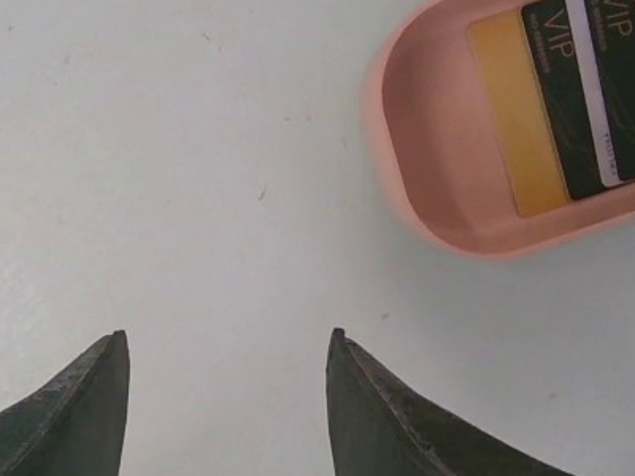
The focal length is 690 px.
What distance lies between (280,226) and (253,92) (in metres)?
0.058

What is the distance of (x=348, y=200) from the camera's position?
0.302 meters

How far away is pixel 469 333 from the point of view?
1.027 feet

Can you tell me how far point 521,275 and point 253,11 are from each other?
0.536ft

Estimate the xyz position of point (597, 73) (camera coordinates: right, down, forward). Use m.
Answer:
(0.117, -0.069, 0.309)

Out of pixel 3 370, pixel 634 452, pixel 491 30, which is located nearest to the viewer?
pixel 3 370

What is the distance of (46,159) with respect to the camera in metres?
0.280

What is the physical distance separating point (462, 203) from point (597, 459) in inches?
5.33

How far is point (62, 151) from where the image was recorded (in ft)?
0.922

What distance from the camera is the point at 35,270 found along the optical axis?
0.282 meters

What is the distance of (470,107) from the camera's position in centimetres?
30.4

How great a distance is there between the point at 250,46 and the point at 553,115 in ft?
0.433

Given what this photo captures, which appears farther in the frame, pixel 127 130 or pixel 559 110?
pixel 559 110

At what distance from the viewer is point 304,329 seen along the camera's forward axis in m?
0.301

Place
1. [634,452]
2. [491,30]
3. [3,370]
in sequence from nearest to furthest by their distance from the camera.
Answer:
1. [3,370]
2. [491,30]
3. [634,452]

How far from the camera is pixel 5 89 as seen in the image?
27.6 centimetres

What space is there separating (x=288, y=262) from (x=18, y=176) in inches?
4.77

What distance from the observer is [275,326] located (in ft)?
0.982

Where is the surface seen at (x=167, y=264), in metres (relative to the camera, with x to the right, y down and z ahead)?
(-0.065, 0.011, 0.290)

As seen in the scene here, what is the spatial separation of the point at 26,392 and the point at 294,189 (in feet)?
0.482

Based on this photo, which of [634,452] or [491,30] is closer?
[491,30]

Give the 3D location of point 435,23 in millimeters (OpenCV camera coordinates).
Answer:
(47, -88, 293)
